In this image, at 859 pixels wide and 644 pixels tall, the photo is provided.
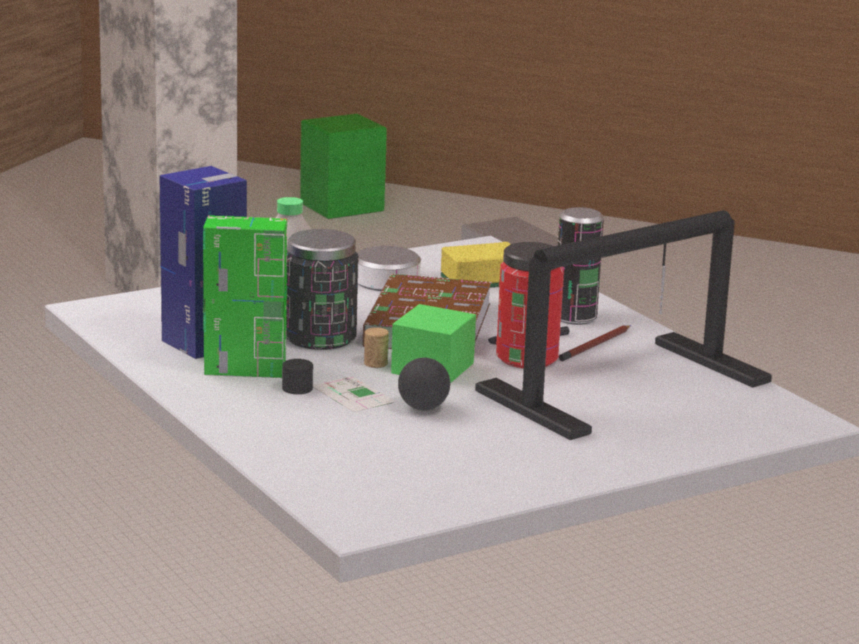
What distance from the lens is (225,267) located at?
7.218ft

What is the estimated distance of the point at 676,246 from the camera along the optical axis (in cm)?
538.6

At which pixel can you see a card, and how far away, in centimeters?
(353, 393), 220.7 centimeters

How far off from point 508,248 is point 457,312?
92 millimetres

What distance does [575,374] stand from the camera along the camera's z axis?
228.5 centimetres

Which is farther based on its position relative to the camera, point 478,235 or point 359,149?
point 359,149

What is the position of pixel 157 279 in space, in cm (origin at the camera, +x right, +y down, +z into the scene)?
(-63.3, -9.9, 469.7)

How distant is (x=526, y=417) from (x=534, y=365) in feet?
0.196

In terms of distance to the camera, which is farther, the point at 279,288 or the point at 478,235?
the point at 478,235

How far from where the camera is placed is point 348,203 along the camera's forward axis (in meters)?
5.520

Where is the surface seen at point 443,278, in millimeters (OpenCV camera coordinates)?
(17, -53, 2493)

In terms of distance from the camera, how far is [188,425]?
6.935 ft

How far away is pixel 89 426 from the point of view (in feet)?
13.580

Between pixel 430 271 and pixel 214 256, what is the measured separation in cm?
47.1

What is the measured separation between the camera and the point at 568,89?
218.43 inches

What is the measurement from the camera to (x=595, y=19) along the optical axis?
5.455m

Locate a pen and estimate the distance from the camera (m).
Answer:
[593,343], 2.361 m

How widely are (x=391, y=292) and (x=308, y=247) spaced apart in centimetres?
18.1

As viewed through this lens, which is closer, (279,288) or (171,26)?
(279,288)
